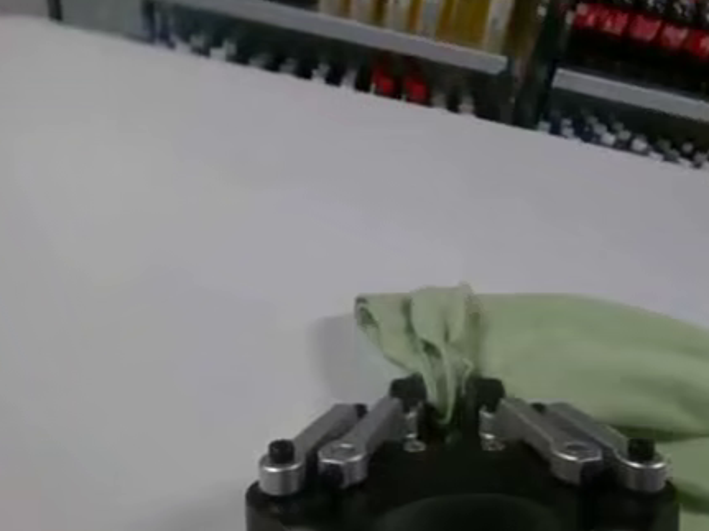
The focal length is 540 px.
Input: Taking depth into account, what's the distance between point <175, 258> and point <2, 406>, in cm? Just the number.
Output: 10.2
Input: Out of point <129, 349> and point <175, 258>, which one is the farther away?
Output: point <175, 258>
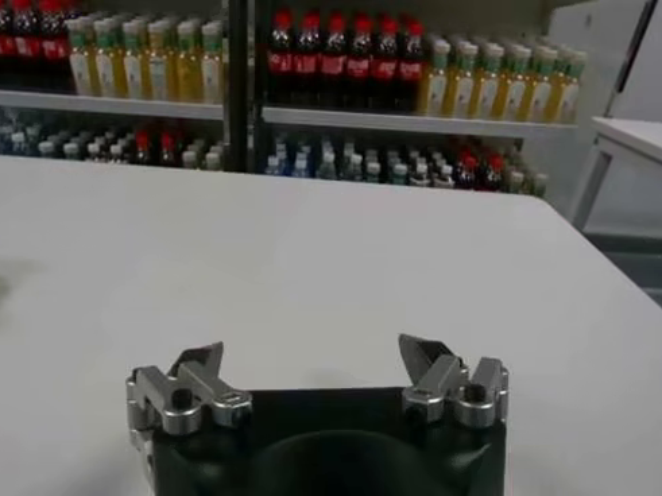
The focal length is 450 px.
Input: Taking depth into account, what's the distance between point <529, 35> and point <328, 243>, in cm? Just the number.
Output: 141.7
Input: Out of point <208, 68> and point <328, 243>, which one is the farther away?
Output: point <208, 68>
